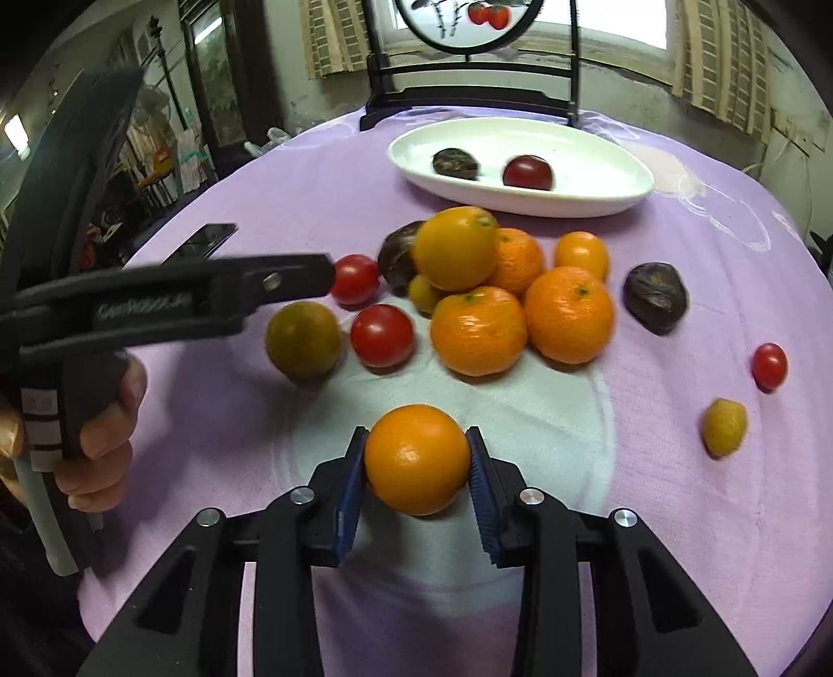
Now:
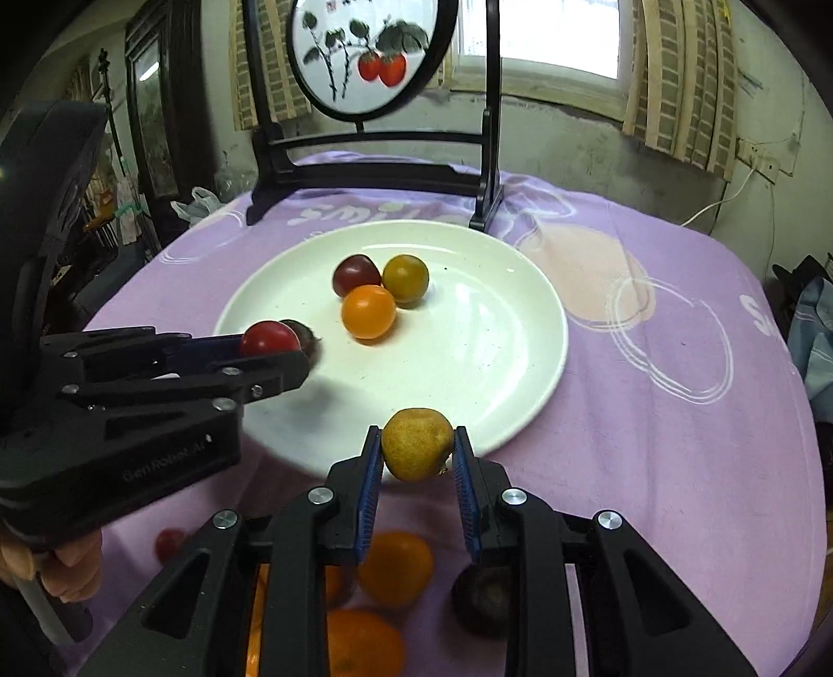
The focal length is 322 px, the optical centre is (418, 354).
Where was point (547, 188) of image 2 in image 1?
[616, 122]
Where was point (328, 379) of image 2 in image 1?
[489, 187]
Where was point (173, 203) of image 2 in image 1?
[246, 144]
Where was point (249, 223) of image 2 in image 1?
[362, 129]
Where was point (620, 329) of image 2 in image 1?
[684, 197]
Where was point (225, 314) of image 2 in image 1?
[392, 147]
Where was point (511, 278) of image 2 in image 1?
[605, 155]
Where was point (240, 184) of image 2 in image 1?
hidden
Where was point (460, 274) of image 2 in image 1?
[566, 152]
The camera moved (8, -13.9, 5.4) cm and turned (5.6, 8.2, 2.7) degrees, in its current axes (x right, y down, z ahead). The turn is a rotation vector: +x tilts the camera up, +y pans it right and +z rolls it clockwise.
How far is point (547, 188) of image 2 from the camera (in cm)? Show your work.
Match in image 1: (616, 122)
Lens distortion: too large to triangulate
Estimated depth: about 40.6 cm
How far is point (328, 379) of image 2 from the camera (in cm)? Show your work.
Match in image 1: (489, 187)
Lens distortion: too large to triangulate
Estimated depth: about 21.2 cm
